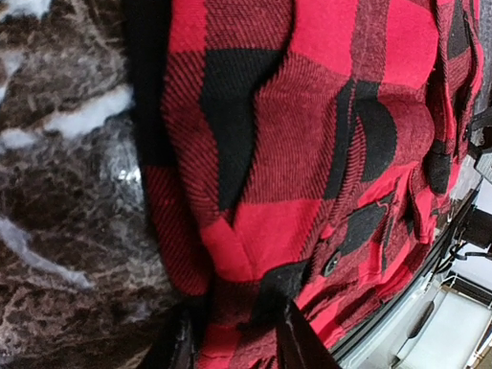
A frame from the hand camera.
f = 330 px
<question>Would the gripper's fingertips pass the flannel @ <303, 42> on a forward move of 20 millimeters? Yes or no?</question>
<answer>Yes.</answer>
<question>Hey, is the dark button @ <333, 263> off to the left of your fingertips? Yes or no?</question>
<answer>No.</answer>
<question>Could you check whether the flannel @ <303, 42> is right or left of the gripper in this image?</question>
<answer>Right.</answer>
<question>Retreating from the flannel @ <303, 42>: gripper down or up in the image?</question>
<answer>Down.</answer>
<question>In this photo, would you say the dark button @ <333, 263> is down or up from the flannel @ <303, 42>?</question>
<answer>Down.</answer>
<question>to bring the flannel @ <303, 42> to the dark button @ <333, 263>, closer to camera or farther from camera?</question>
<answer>Farther.</answer>
